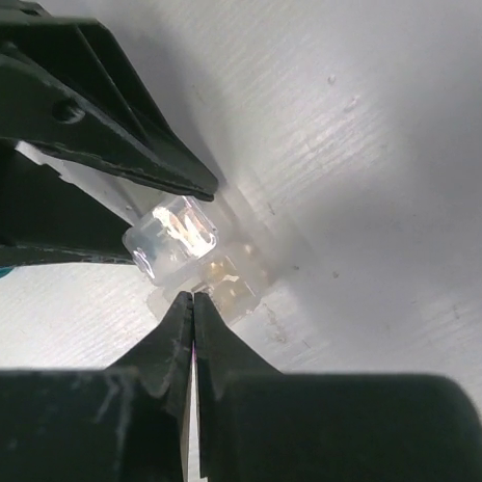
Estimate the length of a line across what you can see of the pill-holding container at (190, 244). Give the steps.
Physical size ≈ 6.2 cm
Opposite edges: (154, 208), (235, 321)
Size in the image = √((235 − 154)² + (321 − 208)²) = 139 px
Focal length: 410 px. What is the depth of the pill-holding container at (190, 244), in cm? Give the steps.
Distance = focal length × physical size ÷ size in the image = 410 × 6.2 ÷ 139 = 18.3 cm
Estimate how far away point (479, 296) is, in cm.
14.8
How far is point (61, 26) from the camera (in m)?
0.125
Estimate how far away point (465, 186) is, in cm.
14.2
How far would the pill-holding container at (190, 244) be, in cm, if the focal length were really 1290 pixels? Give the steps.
Distance = focal length × physical size ÷ size in the image = 1290 × 6.2 ÷ 139 = 57.5 cm
